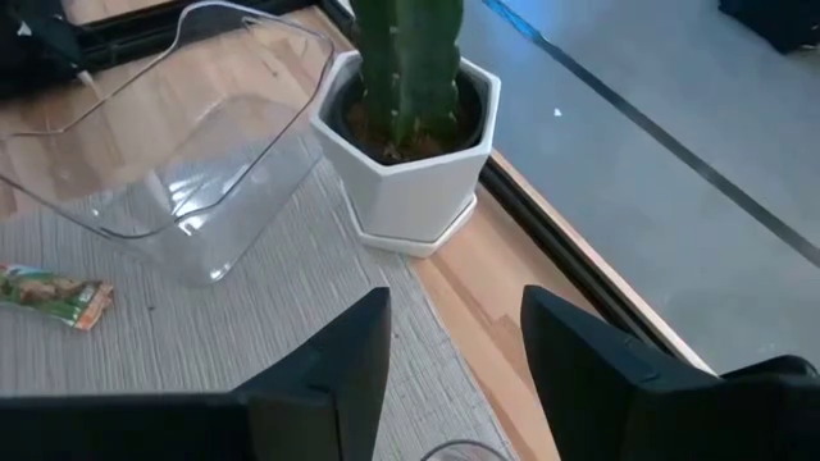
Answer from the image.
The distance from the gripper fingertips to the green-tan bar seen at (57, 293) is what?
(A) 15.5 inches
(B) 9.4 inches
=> A
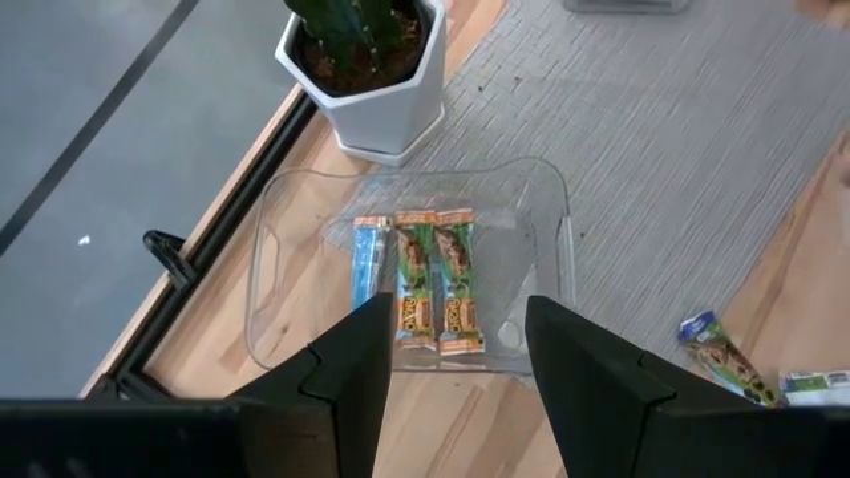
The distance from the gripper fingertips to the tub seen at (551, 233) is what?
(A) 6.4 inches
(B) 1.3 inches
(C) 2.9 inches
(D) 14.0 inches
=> D
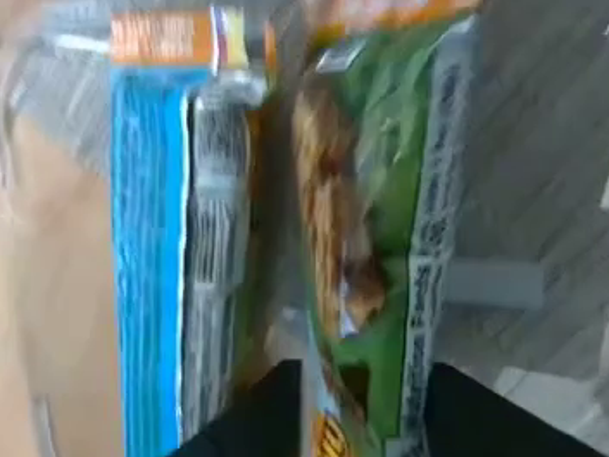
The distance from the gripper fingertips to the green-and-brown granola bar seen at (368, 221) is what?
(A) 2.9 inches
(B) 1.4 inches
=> B
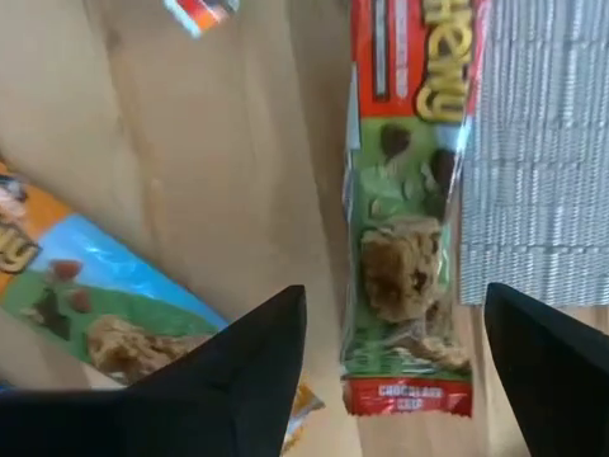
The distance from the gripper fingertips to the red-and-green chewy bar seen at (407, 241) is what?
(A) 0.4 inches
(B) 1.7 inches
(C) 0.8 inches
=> C
